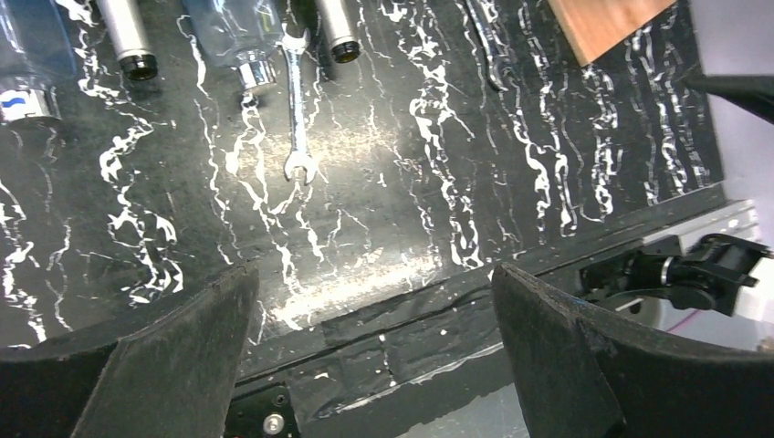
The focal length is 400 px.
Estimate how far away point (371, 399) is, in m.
0.438
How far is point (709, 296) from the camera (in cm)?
44.6
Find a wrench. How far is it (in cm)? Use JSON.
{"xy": [294, 45], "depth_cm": 41.5}
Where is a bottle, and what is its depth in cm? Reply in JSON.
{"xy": [36, 50], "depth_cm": 28.8}
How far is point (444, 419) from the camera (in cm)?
46.7
